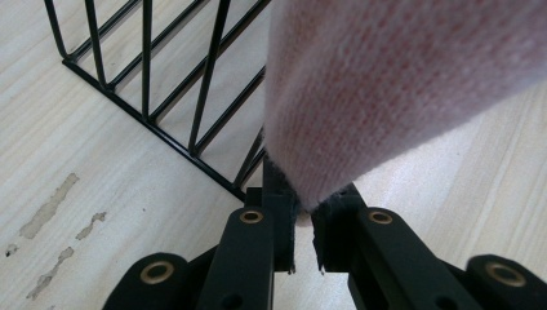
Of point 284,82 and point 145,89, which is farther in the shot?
point 145,89

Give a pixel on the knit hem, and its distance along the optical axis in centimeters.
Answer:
(303,194), 8.6 centimeters

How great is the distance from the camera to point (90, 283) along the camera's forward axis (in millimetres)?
144

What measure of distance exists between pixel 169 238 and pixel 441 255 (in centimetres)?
15.6

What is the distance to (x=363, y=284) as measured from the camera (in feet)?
0.226

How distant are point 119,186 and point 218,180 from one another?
2.17 inches

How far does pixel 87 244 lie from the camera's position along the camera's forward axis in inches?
5.81

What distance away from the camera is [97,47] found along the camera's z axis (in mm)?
148

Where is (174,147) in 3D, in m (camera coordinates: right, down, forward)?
(-0.057, -0.004, 0.161)

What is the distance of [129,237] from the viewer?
15.0cm

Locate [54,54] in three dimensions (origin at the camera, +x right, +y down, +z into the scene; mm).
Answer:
(-135, -62, 171)

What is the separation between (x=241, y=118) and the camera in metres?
0.171

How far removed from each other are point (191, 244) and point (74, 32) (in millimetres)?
152

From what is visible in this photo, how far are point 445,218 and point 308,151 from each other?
0.137m

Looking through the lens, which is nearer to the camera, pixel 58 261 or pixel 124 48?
pixel 58 261

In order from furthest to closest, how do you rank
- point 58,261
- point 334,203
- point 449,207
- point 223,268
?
1. point 449,207
2. point 58,261
3. point 334,203
4. point 223,268

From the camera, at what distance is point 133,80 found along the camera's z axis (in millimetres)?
171

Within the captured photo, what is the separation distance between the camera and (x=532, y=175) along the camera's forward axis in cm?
17.8
